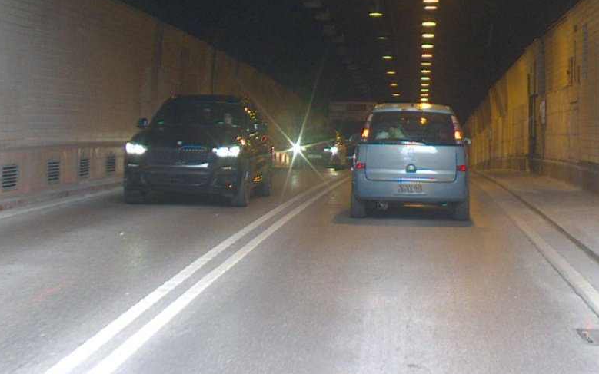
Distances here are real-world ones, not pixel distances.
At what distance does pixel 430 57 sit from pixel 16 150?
131ft

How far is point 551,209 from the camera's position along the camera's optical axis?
18432 millimetres

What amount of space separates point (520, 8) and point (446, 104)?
16.7 metres

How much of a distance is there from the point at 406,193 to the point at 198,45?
2076cm

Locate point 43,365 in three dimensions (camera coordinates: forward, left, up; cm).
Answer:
(747, 147, -98)

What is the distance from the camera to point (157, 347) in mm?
7920

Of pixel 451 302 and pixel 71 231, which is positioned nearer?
pixel 451 302

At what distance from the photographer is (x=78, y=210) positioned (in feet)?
59.6

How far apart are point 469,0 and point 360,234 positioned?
21.8 m

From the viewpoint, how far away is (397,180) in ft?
54.1

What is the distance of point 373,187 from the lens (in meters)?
16.5

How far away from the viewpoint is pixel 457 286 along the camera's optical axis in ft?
35.2

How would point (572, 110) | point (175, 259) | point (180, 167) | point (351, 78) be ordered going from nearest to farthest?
1. point (175, 259)
2. point (180, 167)
3. point (572, 110)
4. point (351, 78)

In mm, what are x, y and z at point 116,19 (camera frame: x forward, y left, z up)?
(26968, 3907, 3437)

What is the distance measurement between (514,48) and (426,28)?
4.85 meters

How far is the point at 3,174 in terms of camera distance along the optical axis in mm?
18566

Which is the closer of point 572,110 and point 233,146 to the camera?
point 233,146

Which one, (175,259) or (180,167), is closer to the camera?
(175,259)

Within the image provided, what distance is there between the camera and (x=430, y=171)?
54.1 ft

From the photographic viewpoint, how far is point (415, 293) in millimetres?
10329

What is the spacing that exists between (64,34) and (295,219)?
26.1ft

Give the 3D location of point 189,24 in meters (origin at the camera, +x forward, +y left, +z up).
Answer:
(34.87, 3.05, 4.34)

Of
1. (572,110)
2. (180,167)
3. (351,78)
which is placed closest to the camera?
(180,167)
